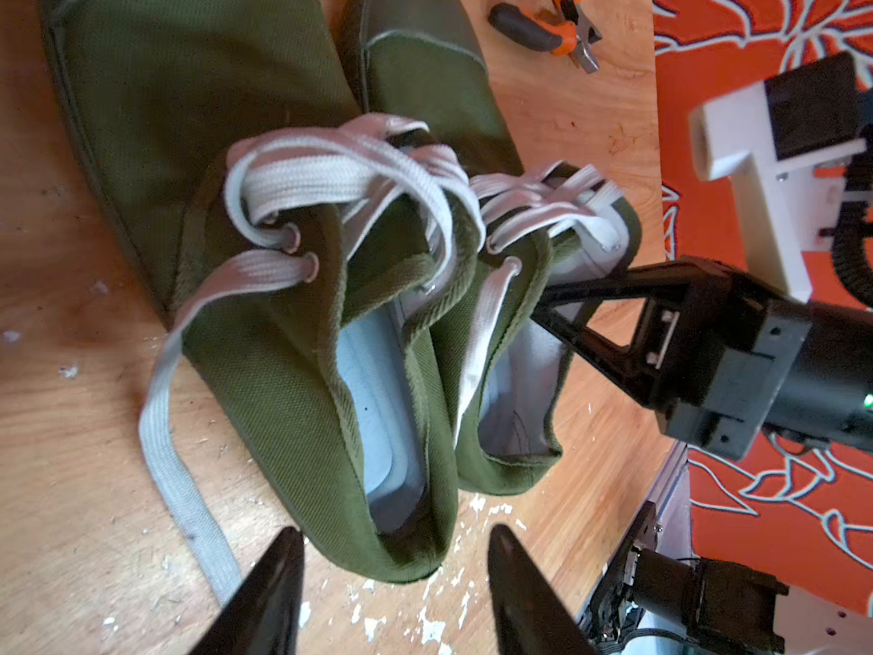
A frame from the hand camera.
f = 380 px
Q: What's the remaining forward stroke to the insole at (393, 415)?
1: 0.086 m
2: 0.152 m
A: 1
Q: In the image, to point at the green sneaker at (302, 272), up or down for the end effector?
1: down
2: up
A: 2
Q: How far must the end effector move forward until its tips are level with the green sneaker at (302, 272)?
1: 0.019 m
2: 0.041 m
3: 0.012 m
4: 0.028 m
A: 2
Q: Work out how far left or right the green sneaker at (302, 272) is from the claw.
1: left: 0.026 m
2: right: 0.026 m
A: 1
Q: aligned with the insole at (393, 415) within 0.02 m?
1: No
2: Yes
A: 1
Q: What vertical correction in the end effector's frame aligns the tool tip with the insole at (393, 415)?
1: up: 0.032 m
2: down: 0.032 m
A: 2
